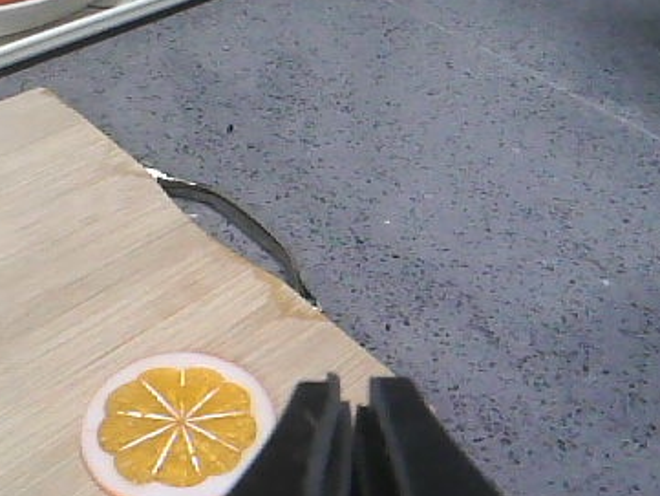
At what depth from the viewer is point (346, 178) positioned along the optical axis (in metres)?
0.404

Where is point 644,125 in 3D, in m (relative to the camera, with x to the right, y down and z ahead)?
(0.160, -0.062, 0.451)

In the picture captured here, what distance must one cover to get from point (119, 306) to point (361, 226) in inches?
4.40

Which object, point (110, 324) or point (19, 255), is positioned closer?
point (110, 324)

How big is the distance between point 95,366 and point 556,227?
204 mm

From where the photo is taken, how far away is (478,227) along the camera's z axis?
1.266 feet

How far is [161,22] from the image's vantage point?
19.22 inches

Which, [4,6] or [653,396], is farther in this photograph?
[4,6]

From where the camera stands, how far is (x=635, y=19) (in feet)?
1.745

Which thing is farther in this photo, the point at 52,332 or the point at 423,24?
the point at 423,24

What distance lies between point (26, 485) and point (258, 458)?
191 millimetres

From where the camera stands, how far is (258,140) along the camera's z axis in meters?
0.419

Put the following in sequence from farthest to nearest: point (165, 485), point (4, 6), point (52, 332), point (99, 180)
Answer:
point (4, 6), point (99, 180), point (52, 332), point (165, 485)

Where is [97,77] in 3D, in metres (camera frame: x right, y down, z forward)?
(-0.115, -0.084, 0.447)

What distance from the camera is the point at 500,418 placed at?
1.031 feet

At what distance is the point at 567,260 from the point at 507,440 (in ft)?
0.321

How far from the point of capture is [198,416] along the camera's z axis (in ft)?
0.926

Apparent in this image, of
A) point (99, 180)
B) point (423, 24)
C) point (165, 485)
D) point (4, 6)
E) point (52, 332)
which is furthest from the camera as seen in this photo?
point (423, 24)

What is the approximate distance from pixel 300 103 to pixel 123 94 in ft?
0.282

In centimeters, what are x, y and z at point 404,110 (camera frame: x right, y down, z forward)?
(3.7, -6.8, 44.5)

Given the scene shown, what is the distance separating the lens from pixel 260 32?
1.605 ft

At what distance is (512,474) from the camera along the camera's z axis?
0.298 m

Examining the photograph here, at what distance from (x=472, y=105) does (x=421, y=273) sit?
12.7cm
